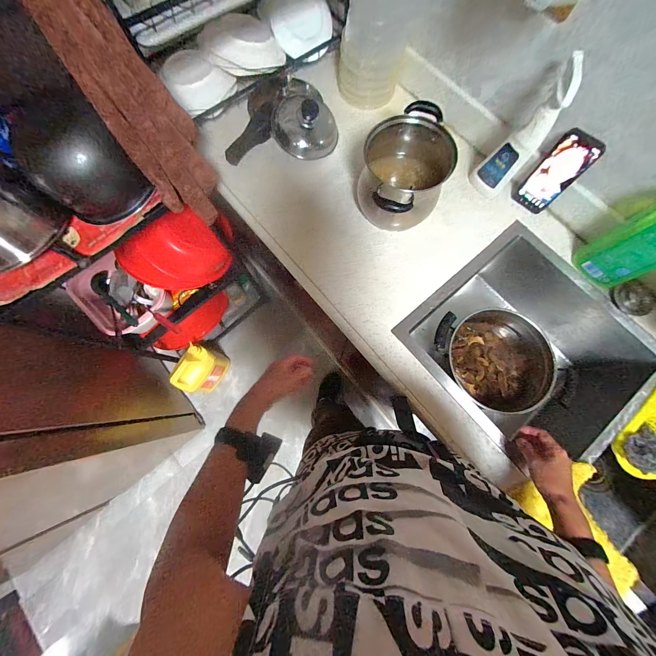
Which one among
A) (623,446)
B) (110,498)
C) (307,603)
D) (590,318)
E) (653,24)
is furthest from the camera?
(110,498)

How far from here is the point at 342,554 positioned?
0.643ft

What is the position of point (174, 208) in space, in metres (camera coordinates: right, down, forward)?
(-0.330, -0.257, 0.608)

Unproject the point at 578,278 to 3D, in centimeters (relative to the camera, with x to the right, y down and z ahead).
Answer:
(60.0, -11.9, 67.7)

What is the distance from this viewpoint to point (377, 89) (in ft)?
2.55

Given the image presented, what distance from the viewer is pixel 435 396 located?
58.9cm

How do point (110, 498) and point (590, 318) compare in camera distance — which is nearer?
point (590, 318)

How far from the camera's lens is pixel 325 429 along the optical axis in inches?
26.76

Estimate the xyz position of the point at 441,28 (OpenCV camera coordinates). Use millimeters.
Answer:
(252, -668, 628)

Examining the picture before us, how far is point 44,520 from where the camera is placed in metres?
1.17

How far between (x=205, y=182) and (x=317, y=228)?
263 mm

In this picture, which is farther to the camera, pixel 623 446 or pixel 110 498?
pixel 110 498

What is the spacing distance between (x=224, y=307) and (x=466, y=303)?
102.7cm

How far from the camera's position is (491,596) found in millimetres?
175

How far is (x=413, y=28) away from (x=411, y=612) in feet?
3.28

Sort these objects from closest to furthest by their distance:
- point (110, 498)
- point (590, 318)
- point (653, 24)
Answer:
point (653, 24), point (590, 318), point (110, 498)

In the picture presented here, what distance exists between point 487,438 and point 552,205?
600 millimetres

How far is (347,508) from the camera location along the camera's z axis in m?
0.24

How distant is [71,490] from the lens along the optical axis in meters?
1.20

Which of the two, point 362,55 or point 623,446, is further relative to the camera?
point 362,55

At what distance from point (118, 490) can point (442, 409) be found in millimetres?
1484

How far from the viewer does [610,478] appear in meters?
0.70

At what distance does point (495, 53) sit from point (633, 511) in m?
1.09
